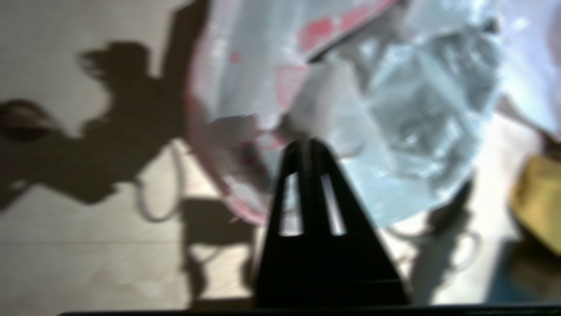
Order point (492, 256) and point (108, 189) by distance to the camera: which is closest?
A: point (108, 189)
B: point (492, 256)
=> A
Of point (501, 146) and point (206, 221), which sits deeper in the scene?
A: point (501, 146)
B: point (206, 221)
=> A
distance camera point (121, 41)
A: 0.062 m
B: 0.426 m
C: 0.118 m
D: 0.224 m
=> B
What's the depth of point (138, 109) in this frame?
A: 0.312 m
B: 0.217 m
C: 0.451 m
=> C
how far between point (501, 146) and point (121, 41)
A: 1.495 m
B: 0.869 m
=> B
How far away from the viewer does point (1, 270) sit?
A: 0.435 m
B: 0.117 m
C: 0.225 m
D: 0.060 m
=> A
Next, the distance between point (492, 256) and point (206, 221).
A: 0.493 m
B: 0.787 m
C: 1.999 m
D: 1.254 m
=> B
